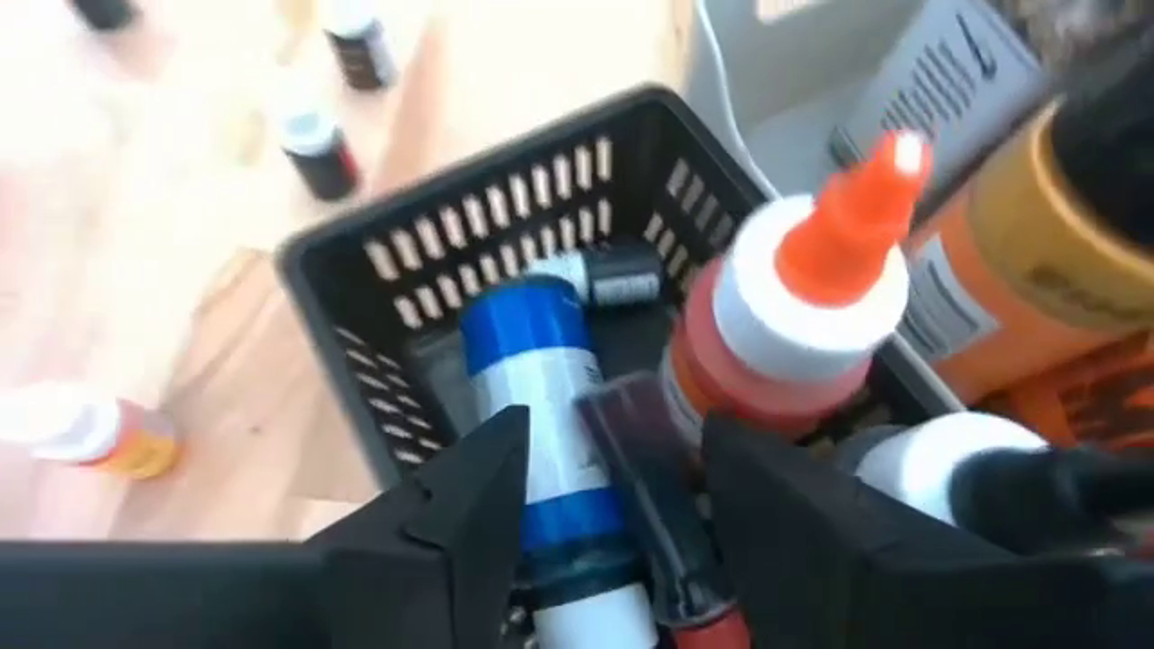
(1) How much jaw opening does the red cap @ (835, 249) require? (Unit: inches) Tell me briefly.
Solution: I'd say 0.4 inches.
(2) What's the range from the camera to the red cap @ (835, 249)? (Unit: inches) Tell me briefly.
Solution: Its depth is about 3.1 inches.
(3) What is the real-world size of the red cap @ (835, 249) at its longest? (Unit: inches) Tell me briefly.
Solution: 1.0 inches end to end.
